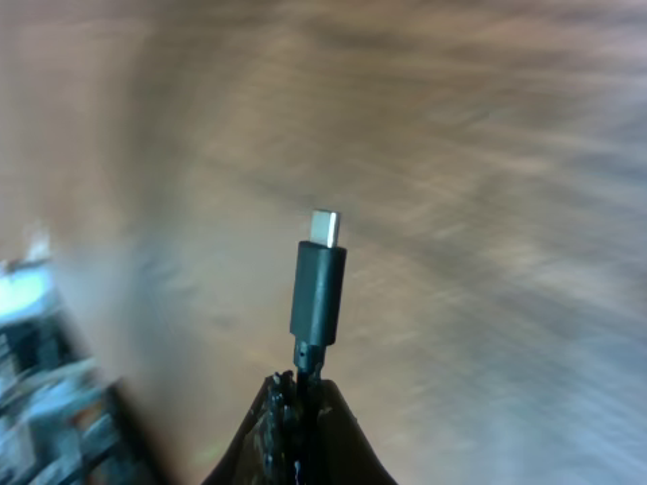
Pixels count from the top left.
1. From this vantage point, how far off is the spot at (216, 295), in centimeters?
The spot at (216, 295) sits about 25 cm away.
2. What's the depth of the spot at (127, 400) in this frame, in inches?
It's about 18 in away.
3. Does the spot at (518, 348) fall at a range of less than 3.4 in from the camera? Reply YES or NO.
NO
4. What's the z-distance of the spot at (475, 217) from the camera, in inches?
Roughly 5 in from the viewpoint.
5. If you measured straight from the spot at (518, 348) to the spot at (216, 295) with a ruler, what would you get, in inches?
7 in or so.
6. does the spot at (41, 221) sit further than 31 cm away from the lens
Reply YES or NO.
YES
